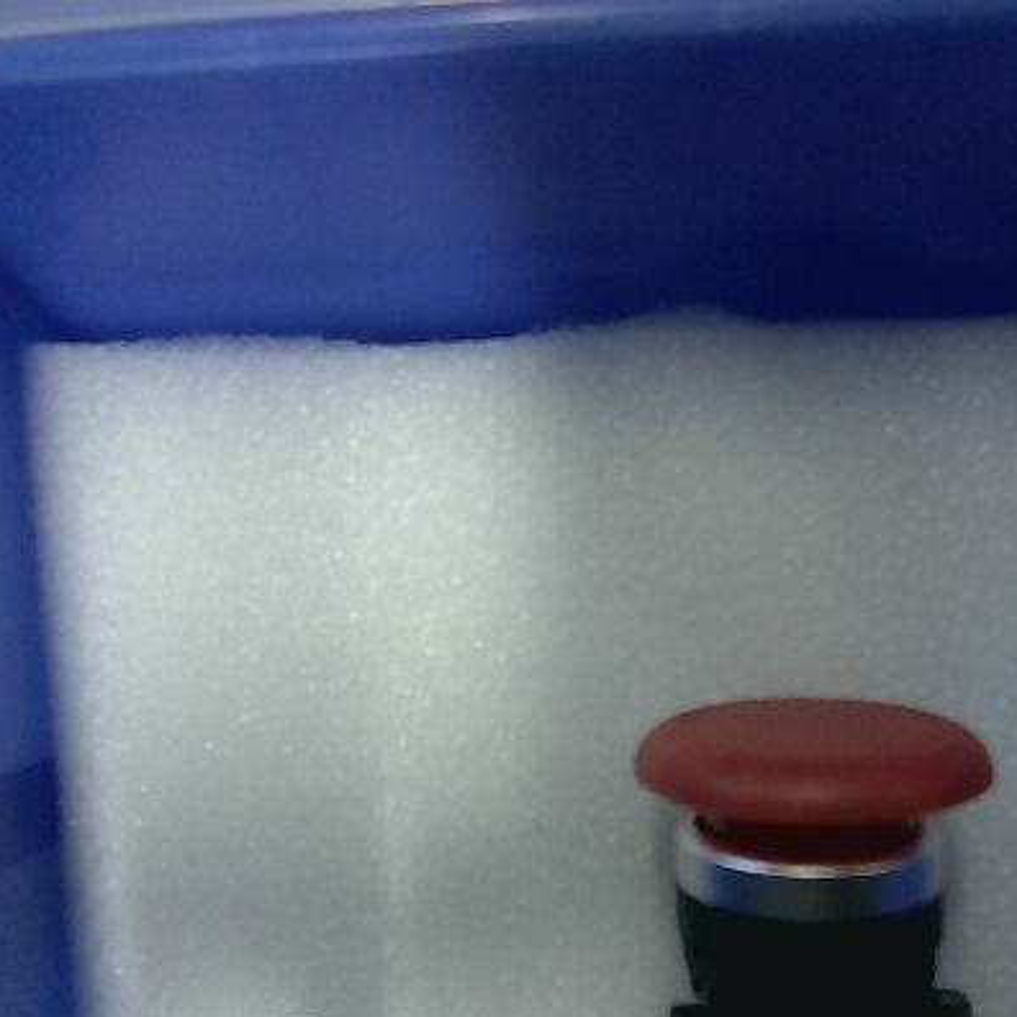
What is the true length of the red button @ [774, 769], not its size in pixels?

4.8 centimetres.

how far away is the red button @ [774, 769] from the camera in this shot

15.2 centimetres.

